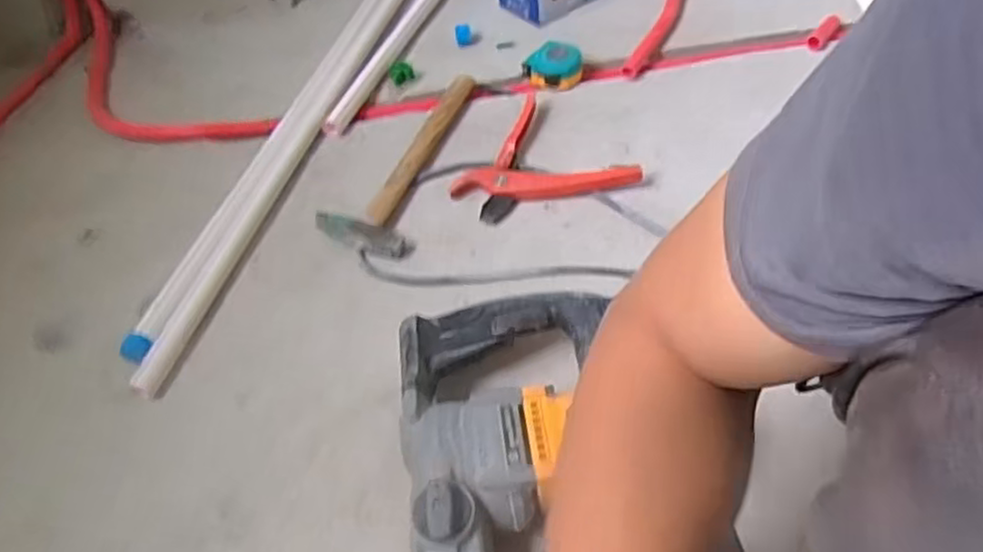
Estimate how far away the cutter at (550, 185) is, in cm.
84.3
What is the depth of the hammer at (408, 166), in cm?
88.1
